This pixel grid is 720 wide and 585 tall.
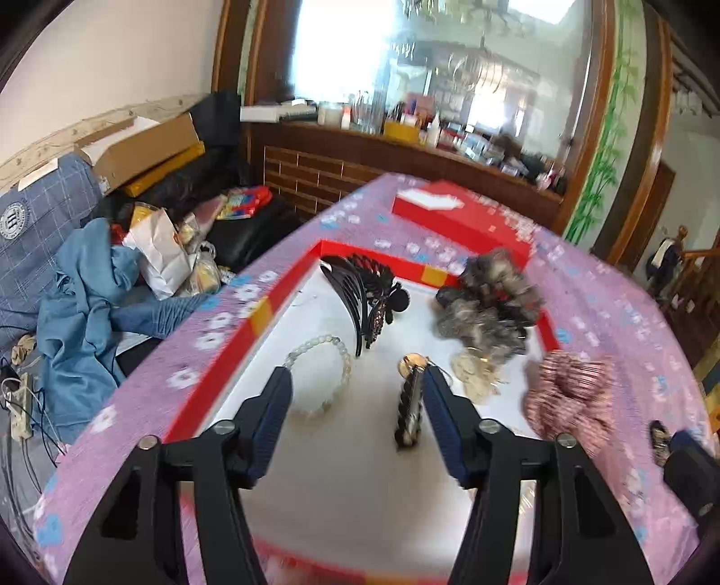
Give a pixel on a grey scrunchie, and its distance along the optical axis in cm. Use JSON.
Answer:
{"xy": [490, 306], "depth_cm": 22.4}

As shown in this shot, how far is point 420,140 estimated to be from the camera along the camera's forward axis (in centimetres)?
72.4

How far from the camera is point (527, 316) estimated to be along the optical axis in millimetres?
215

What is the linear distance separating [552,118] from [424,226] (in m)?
0.747

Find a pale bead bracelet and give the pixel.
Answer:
(322, 378)

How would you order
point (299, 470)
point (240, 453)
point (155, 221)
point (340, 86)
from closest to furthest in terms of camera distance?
point (240, 453) < point (299, 470) < point (155, 221) < point (340, 86)

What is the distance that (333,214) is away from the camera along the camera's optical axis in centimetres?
39.8

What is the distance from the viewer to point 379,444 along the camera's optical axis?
0.510 feet

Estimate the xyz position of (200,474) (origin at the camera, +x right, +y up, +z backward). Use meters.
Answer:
(-0.042, -0.046, -0.054)

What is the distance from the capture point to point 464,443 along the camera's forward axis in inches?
2.67

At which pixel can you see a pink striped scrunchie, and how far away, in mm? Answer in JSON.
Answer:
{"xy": [569, 396], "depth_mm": 154}

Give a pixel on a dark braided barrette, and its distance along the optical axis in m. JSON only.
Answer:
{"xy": [408, 405], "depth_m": 0.170}

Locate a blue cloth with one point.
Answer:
(85, 315)

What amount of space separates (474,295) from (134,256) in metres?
0.707

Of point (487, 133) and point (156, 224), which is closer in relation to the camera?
point (156, 224)

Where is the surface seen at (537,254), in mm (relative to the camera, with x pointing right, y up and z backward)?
(349, 92, -452)

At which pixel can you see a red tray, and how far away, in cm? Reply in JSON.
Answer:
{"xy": [266, 310], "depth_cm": 20.2}

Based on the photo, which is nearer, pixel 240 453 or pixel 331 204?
pixel 240 453

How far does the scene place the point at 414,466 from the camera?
0.146m

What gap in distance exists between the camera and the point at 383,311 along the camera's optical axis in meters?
0.214

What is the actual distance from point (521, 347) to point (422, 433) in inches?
4.69

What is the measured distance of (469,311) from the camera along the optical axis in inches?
8.56

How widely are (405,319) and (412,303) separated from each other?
1.00 inches
